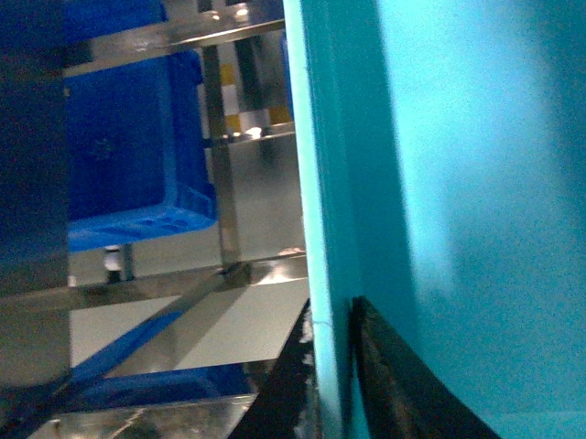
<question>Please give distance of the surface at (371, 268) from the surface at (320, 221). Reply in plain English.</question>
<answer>About 0.09 m.</answer>
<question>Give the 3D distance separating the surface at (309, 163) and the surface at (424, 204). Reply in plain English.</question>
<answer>Roughly 0.10 m in a straight line.</answer>
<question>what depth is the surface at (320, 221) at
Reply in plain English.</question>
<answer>0.08 m or so.</answer>
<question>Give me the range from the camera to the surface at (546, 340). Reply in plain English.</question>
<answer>Looks like 0.15 m.</answer>
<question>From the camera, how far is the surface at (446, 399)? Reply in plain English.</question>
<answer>The camera is 0.07 m from the surface at (446, 399).</answer>
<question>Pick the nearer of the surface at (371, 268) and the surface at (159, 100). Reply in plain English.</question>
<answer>The surface at (371, 268) sits closer.</answer>
